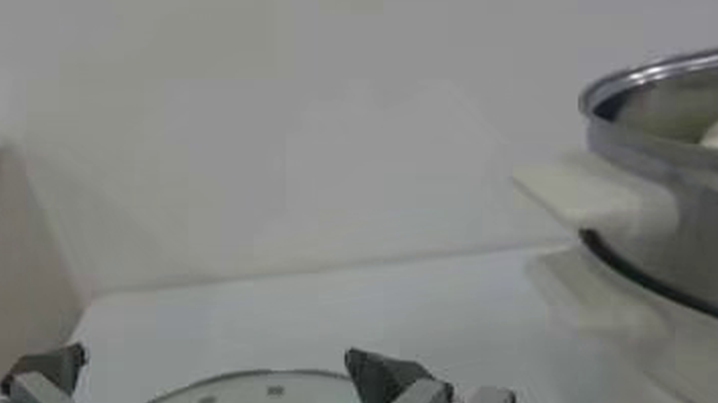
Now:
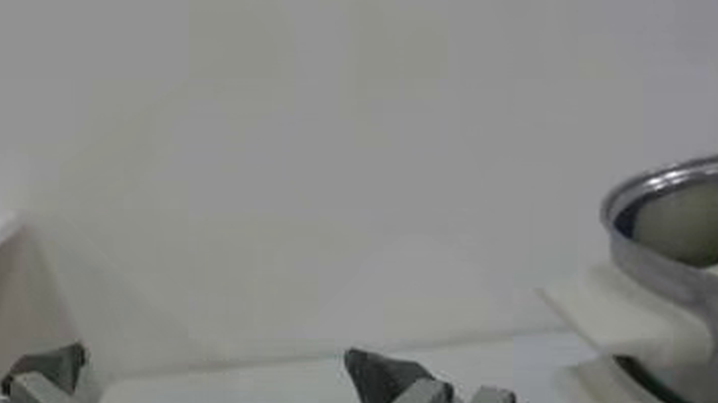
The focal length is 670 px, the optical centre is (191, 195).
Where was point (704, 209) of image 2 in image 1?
[686, 103]
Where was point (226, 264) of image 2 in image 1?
[209, 179]
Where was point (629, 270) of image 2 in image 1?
[604, 153]
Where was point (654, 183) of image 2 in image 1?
[636, 78]
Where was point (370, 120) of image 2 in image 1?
[355, 31]
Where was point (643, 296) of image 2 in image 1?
[617, 175]
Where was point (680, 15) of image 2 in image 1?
out of view
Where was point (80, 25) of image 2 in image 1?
out of view
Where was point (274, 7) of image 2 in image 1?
out of view
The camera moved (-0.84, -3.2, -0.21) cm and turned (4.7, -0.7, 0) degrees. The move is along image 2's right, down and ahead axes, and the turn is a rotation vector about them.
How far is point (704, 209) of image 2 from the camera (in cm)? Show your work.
Same point in image 1: (686, 103)
Lens distortion: too large to triangulate
Depth ≈ 41.6 cm
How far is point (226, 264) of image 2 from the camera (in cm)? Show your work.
Same point in image 1: (209, 179)
Lens distortion: small
Without the rotation = (209, 179) rotated by (-4.7, 0.7, 0) degrees = (217, 234)
Parallax in y = 234 - 264 = -30 px
Pixels from centre = 234 - 195 = 39 px
Depth = (focal length × move down - pixels from centre × move ahead) / parallax = (670 × (-3.2) - 39 × (-0.21)) / (-30) = (-2144 - (-8.19)) / (-30) = -2135.81 / (-30) = 71.2 cm
